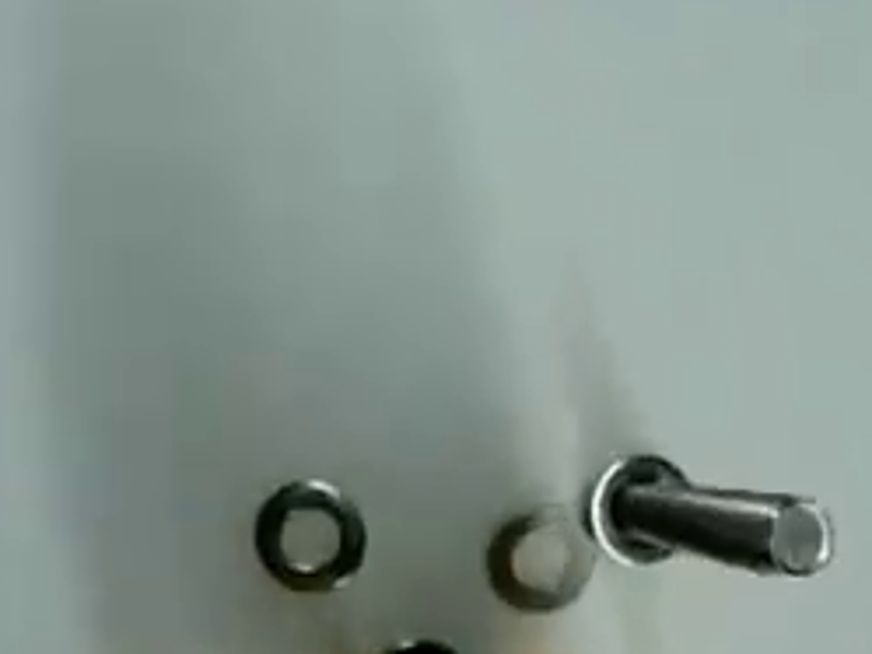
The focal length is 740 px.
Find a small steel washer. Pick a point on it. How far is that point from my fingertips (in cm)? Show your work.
Where the fingertips would meet: pixel (452, 650), depth: about 12.8 cm
Small steel washer: pixel (306, 494), depth: about 12.4 cm
Forward = object depth - fingertip depth = 12.4 - 12.8 = -0.4 cm
Right of the fingertips: about -2.6 cm
Down from the fingertips: about -3.0 cm
Straight-line distance = sqrt(forward^2 + right^2 + down^2) = sqrt((-0.4)^2 + (-2.6)^2 + (-3.0)^2) = 4.0 cm
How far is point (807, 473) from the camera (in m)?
0.124
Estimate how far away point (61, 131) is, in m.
0.135
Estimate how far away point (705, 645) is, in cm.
12.0
